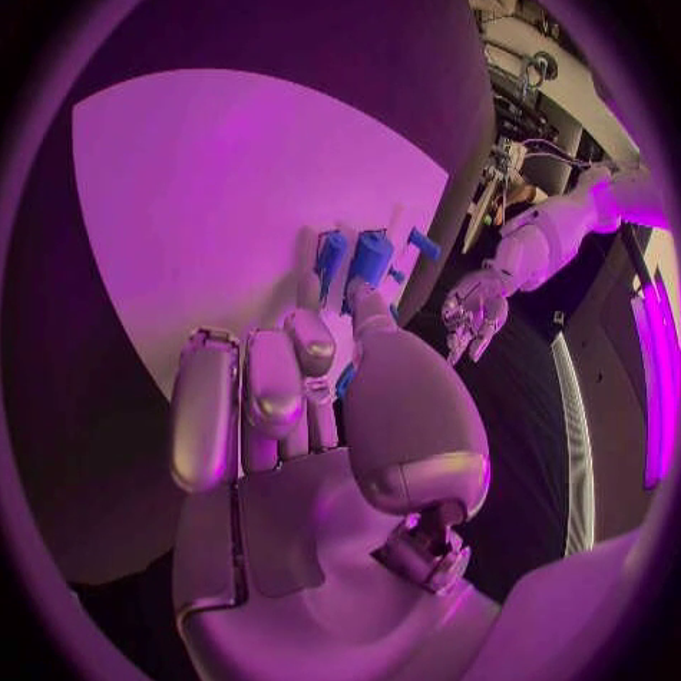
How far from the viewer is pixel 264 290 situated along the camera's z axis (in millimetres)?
125

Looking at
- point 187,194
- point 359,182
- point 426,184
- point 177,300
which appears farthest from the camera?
point 426,184

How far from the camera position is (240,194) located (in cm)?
7.8

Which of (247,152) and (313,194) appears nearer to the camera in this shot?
(247,152)

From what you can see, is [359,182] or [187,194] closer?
[187,194]

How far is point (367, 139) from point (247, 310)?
133 mm

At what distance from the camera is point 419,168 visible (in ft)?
0.596

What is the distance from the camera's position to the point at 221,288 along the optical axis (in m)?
0.098

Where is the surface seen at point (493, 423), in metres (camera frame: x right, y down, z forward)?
(0.957, 0.416, 0.944)

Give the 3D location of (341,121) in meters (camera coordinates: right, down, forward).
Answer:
(0.001, -0.110, 0.091)

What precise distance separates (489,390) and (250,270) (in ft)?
4.805

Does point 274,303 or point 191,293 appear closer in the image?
point 191,293

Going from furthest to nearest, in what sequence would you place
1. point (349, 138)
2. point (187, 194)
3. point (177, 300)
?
point (349, 138), point (177, 300), point (187, 194)

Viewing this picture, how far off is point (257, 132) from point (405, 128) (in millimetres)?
142

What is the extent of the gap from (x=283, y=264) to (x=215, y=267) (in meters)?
0.047

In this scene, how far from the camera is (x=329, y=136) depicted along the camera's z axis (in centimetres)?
9.3

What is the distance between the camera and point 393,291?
0.322 m

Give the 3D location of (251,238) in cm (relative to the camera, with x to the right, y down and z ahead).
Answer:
(-5.0, -4.6, 9.7)

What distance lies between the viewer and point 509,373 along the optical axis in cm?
118.5

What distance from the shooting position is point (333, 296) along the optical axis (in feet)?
0.582

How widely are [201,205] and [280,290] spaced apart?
0.075 m

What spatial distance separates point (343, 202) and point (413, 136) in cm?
10.8

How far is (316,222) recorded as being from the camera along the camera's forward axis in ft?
0.413
